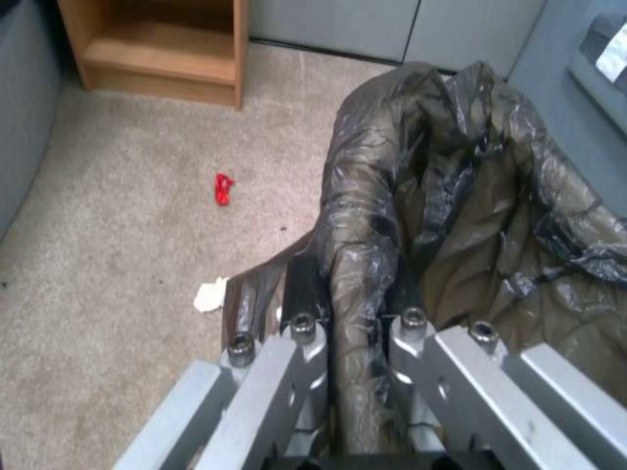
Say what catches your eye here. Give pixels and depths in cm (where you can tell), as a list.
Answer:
- dark bag liner [457,196]
- white tissue wad [210,296]: 60.6 cm
- small red scrap [224,189]: 75.5 cm

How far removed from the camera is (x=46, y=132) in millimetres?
700

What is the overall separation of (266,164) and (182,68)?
0.322 m

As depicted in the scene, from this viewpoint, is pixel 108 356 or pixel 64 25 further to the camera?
pixel 64 25

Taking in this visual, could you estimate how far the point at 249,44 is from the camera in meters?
1.127

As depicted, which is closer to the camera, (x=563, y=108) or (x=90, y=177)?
(x=90, y=177)

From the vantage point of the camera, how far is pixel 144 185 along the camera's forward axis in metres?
0.728

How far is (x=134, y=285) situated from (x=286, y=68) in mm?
741

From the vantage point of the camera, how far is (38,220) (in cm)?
63.2

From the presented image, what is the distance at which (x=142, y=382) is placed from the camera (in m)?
0.522

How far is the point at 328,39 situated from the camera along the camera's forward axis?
117.4 centimetres

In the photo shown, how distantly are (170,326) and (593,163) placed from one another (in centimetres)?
108.4

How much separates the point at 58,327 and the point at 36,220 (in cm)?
20.4

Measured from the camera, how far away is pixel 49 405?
1.582 feet

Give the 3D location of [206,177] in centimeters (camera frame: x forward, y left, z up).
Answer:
(77.3, 25.9, 10.8)

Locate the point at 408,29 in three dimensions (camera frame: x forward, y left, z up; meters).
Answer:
(1.160, -0.342, 0.564)

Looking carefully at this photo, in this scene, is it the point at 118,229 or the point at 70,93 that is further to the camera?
the point at 70,93

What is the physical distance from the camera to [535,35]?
108.2 cm
